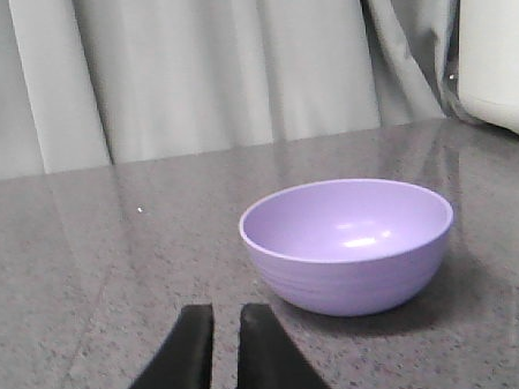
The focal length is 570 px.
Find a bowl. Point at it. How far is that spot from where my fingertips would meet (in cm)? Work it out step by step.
Where the fingertips would meet: pixel (227, 346), depth ≈ 12.0 cm
Bowl: pixel (345, 247), depth ≈ 41.4 cm
Forward = object depth - fingertip depth = 41.4 - 12.0 = 29.4 cm
Right of the fingertips ≈ 8.6 cm
Down from the fingertips ≈ 0.2 cm
Distance = sqrt(forward^2 + right^2 + down^2) = sqrt(29.4^2 + 8.6^2 + 0.2^2) = 30.6 cm
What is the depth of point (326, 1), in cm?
74.0
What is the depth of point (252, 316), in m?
0.111
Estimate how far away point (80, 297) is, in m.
0.445
